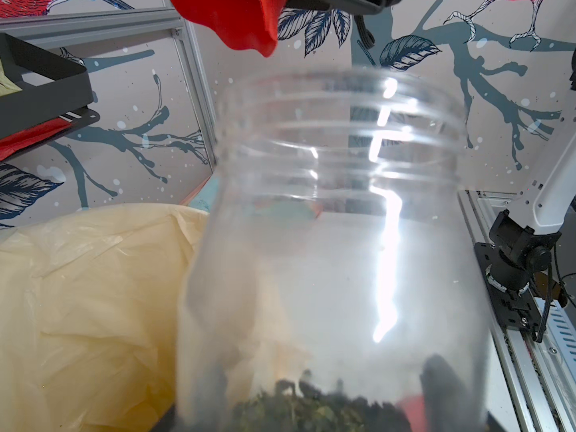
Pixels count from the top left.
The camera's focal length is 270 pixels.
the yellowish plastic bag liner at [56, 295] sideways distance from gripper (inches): left 9.0
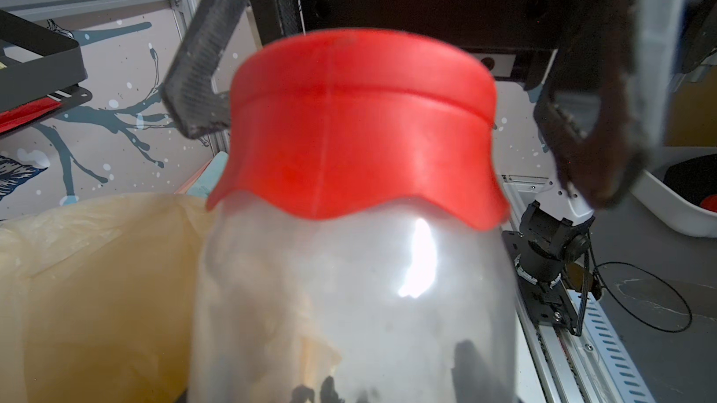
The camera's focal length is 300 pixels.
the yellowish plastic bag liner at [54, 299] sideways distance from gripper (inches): left 8.8
